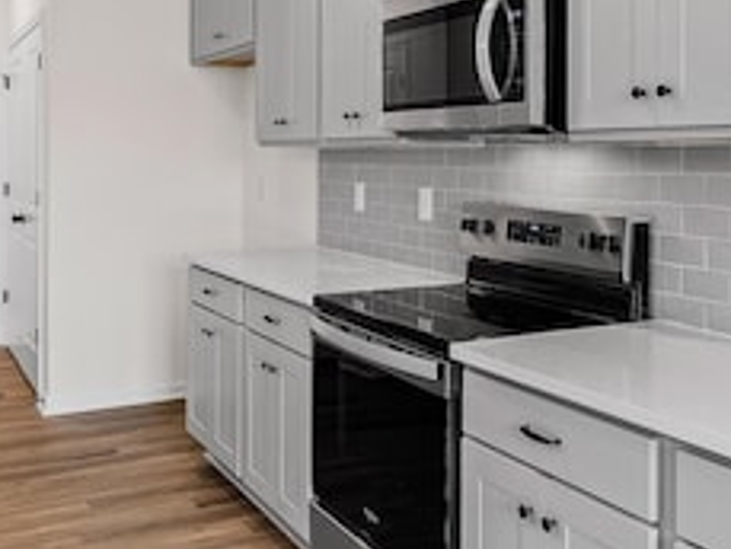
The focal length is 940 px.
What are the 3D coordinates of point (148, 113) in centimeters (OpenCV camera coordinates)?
(-114, -86, 484)

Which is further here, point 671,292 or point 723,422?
point 671,292

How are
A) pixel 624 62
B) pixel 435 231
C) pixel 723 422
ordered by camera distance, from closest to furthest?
1. pixel 723 422
2. pixel 624 62
3. pixel 435 231

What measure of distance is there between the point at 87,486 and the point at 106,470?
0.18m

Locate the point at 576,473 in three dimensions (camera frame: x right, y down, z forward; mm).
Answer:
(401, 368, 1893)

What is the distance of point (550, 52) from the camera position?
2288mm

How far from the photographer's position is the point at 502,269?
115 inches

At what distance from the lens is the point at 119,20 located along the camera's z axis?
185 inches

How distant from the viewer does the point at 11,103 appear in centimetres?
595

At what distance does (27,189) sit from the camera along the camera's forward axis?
18.1 feet

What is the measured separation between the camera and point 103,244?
15.8 ft

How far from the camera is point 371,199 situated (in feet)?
13.0

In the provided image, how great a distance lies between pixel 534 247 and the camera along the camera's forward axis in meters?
2.80

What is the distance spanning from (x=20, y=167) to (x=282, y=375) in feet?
10.8

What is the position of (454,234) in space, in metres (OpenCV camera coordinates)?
(0.31, -0.16, 3.39)

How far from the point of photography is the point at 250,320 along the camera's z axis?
3.48 m

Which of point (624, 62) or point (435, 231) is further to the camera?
point (435, 231)

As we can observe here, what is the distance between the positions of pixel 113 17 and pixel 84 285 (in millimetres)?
1377

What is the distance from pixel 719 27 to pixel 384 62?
1.30 meters

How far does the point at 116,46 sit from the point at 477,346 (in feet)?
10.7

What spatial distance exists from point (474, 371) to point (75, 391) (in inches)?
124

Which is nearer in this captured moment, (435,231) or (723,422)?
(723,422)

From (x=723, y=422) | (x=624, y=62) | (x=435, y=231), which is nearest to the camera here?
(x=723, y=422)
